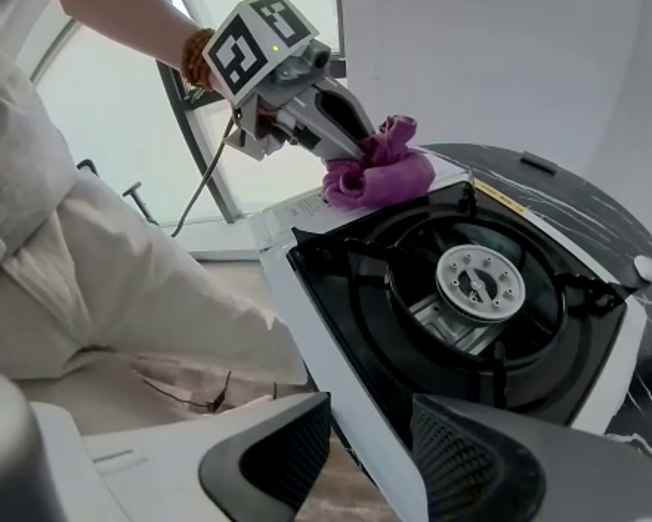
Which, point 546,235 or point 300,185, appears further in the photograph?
point 300,185

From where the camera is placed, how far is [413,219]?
7.49 inches

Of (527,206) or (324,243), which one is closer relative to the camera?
(324,243)

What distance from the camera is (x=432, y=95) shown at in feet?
1.99

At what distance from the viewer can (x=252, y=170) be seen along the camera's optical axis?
4.540 feet

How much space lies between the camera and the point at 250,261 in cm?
150.0

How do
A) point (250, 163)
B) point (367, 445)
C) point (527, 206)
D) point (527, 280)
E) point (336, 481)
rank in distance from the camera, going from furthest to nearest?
1. point (250, 163)
2. point (336, 481)
3. point (527, 206)
4. point (527, 280)
5. point (367, 445)

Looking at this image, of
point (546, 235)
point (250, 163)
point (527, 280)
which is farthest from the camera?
point (250, 163)

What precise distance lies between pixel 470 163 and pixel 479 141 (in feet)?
1.28

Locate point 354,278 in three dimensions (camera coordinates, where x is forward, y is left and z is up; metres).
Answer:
(0.156, -0.020, -0.012)

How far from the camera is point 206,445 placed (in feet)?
0.17

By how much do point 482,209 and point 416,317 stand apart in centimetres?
14.6

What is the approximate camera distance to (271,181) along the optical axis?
4.640 ft

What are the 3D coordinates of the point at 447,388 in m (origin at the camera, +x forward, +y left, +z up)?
(0.095, -0.063, -0.067)

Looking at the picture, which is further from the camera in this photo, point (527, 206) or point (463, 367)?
point (527, 206)

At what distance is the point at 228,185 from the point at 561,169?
1.72 m

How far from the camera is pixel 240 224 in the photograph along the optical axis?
1622mm

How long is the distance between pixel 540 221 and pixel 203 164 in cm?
160.4

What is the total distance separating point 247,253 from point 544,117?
1.65 m

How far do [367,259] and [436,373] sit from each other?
0.304 ft

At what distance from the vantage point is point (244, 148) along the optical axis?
0.26 m

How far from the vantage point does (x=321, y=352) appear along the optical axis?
12.5 centimetres

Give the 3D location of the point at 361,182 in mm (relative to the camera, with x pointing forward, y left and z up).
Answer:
(204, -32, 74)
